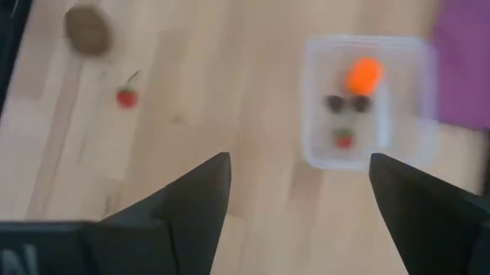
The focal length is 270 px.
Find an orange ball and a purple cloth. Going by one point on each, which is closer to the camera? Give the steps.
Orange ball: pixel (364, 77), depth ≈ 37.2 cm
Purple cloth: pixel (476, 26), depth ≈ 41.9 cm
Compare the depths: 37.2 < 41.9
Closer to the camera: orange ball
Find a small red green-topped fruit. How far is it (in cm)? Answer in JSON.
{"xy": [343, 135], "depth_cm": 40.4}
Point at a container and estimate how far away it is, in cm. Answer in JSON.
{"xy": [394, 130], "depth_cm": 41.3}
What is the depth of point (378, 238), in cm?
41.2
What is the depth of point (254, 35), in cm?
40.5
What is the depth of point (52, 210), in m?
0.375
